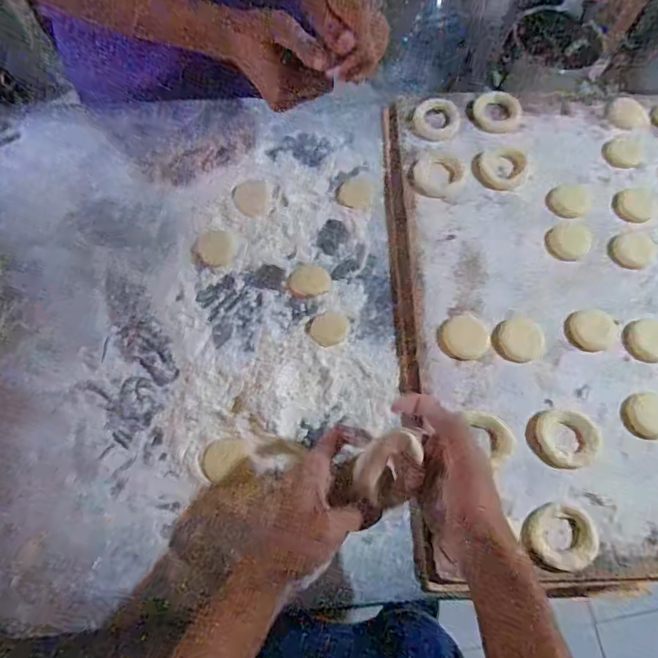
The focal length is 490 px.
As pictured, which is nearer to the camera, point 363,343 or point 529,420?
point 529,420

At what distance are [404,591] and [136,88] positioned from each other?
0.70 meters

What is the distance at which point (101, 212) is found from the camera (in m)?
0.63

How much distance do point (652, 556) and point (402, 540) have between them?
236mm

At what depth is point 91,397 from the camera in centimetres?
53.7

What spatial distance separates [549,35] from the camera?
1.69 metres

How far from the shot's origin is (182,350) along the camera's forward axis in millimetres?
558

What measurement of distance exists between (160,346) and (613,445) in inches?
19.54

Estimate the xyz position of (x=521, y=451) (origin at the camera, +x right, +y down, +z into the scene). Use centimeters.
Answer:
(19.6, 12.5, 50.5)

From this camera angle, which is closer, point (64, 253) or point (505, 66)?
point (64, 253)

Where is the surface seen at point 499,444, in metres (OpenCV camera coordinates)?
(0.173, 0.118, 0.503)

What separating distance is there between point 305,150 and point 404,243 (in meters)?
0.19

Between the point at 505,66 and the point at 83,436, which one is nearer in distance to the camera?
the point at 83,436

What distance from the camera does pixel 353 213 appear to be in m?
0.64

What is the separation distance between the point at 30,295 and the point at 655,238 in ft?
2.49

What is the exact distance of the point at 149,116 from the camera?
2.204ft

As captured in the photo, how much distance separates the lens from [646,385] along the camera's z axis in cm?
53.5

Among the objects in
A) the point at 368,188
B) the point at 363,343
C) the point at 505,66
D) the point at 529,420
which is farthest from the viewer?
the point at 505,66

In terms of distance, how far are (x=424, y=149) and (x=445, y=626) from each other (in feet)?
1.78

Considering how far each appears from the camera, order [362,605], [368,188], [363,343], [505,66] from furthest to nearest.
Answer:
[505,66], [368,188], [363,343], [362,605]

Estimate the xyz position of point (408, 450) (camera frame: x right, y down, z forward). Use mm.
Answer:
(63, 97, 396)

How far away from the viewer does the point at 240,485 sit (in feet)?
1.65

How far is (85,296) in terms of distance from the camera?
587 millimetres
